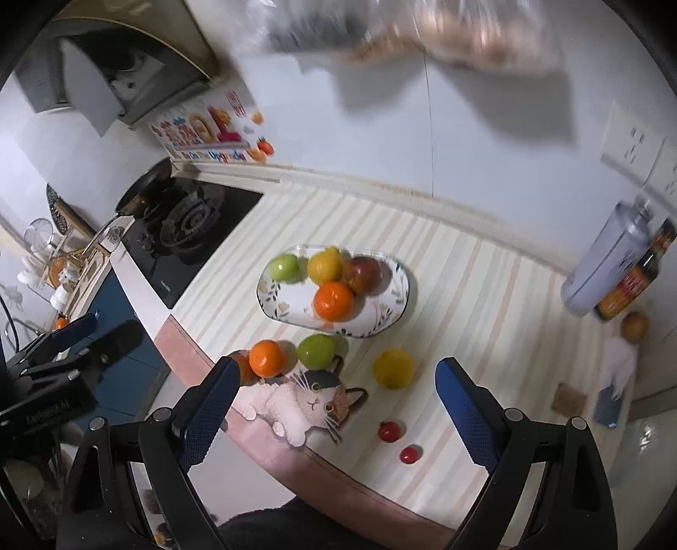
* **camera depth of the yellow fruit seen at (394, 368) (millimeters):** 332
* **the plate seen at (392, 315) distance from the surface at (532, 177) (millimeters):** 318
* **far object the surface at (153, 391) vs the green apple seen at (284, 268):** surface at (153, 391)
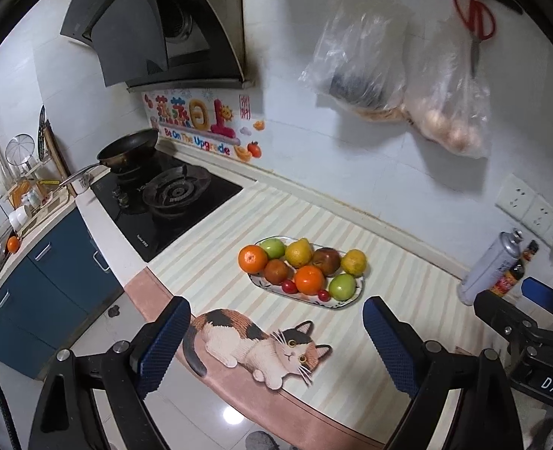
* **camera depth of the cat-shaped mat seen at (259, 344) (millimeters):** 419
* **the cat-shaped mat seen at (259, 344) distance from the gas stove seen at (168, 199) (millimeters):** 541
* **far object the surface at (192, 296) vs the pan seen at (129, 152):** pan seen at (129, 152)
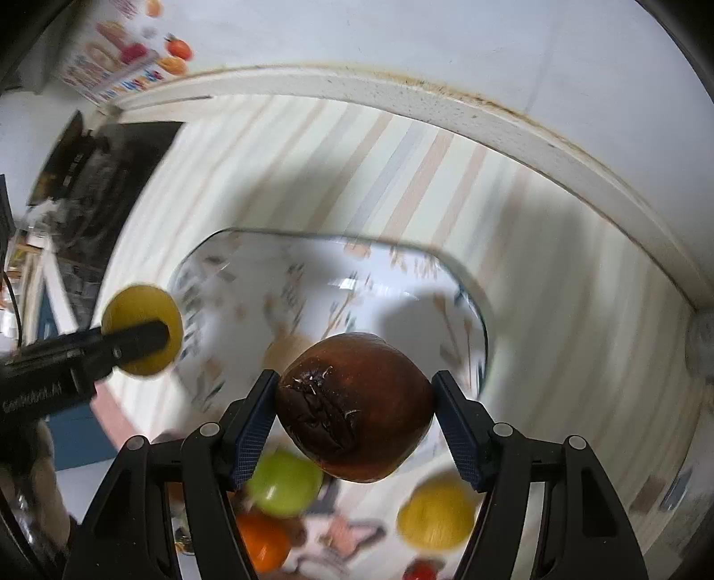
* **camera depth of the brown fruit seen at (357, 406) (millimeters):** 82
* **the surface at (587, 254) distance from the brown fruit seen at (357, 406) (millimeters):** 240
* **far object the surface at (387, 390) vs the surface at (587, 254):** surface at (587, 254)
